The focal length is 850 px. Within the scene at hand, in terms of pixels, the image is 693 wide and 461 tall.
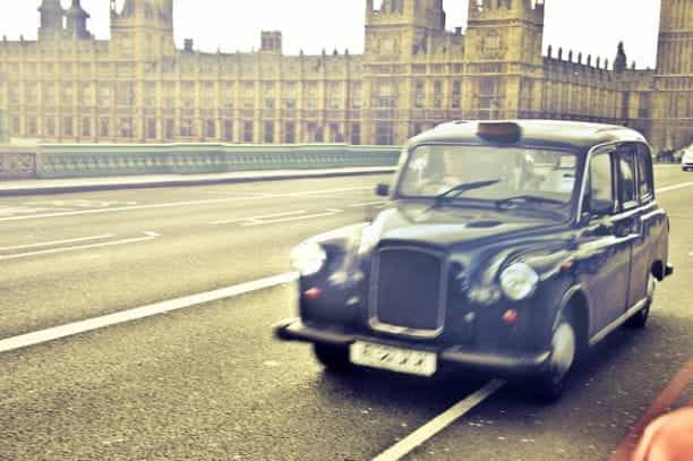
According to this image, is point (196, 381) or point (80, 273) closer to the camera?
point (196, 381)

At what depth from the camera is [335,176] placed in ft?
113

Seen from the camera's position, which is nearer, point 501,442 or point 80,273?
point 501,442

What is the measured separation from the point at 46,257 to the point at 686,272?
7.91 m

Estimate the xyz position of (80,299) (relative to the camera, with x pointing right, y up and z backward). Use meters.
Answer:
(-2.50, -0.65, -8.05)

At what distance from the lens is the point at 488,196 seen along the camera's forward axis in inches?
236

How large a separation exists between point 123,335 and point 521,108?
75.2m

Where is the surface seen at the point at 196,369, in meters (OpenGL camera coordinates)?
(-1.02, -0.95, -5.80)

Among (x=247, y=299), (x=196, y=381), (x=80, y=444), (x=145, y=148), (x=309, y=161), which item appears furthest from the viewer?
(x=309, y=161)

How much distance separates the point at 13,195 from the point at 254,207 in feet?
21.9

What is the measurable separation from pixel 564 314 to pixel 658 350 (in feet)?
5.74

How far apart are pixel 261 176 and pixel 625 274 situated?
81.2 ft

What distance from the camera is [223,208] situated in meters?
18.0

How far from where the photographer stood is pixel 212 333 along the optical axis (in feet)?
22.4

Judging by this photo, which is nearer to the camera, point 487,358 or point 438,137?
point 487,358

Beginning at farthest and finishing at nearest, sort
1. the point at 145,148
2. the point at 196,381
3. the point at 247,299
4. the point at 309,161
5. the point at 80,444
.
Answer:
the point at 309,161 → the point at 145,148 → the point at 247,299 → the point at 196,381 → the point at 80,444

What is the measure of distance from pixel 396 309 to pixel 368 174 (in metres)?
32.2

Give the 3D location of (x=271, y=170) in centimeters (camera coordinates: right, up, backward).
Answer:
(-310, 247, -3512)

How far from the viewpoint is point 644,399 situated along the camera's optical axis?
17.7 ft

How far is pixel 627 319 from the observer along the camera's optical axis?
287 inches

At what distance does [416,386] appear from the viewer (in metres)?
5.58

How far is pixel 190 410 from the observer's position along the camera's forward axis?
4.99m

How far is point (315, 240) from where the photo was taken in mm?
5613
